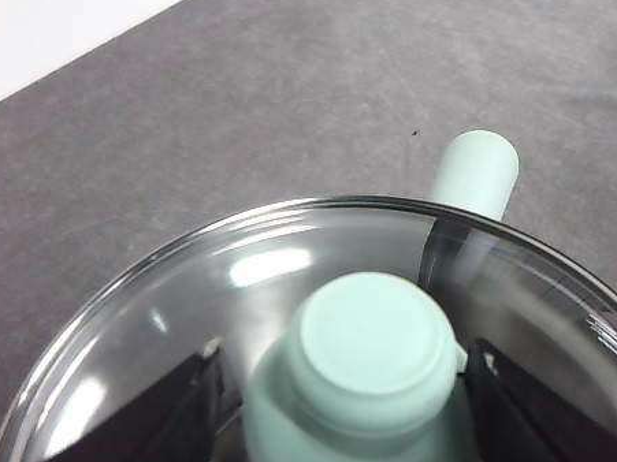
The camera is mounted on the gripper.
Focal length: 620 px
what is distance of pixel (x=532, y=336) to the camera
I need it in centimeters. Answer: The depth of pixel (x=532, y=336) is 16.9 cm.
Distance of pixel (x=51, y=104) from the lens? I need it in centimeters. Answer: Pixel (x=51, y=104) lies at roughly 48.6 cm from the camera.
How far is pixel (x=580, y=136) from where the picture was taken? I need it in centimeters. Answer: From the lens, pixel (x=580, y=136) is about 44.3 cm away.
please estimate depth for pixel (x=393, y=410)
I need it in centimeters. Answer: From the viewpoint of this photo, pixel (x=393, y=410) is 10.5 cm away.
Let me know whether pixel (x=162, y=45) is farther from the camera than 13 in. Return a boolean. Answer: True
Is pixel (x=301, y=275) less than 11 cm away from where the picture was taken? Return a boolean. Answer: False
